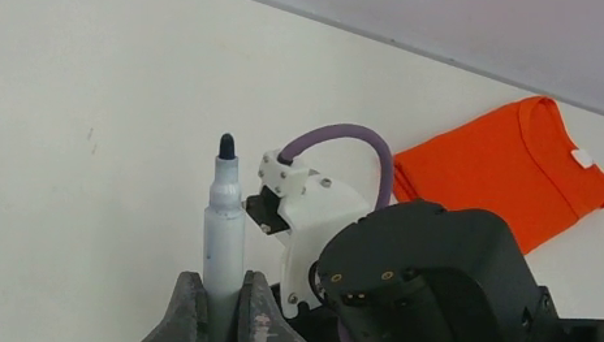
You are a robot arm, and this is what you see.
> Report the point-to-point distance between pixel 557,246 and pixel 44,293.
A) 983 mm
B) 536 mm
B
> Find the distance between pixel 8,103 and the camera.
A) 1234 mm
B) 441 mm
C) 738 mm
B
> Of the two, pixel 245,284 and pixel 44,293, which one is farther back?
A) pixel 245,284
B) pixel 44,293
B
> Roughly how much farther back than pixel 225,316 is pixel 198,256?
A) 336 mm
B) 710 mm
A
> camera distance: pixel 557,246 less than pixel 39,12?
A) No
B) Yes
A
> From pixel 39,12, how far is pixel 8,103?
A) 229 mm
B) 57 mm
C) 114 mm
C
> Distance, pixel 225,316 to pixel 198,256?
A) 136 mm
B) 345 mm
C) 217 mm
B
